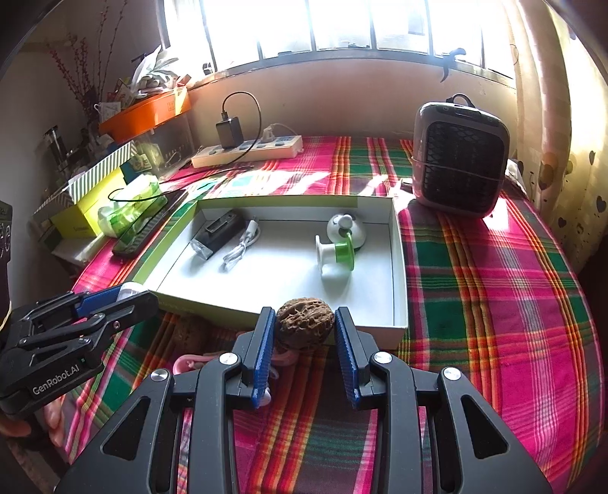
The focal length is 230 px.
**the spool-shaped holder at (336, 257) or the small torch at (217, 237) nearer to camera**
spool-shaped holder

**what is distance of the boxy fan heater at (459, 161) to the camera
[cm] Number only.**
19.3

**How far from the camera would you say the power strip at (247, 150) is? [cm] Number only.**
42.9

**Guess how far the box at (400, 266) is from the lens. [cm] Number only.**
16.7

**Is the point at (239, 138) less than 30cm out from the lens? Write 1 for yes and 0 for no.**
0

**Checking: how far is the plaid tablecloth at (493, 304) from my camera right now? [cm] Number only.**
15.5

**Compute the depth of the point at (485, 322) in camera coordinates. [cm] Number only.**
14.7

**How far back from the lens is the point at (338, 141)? [cm] Number only.**
46.5

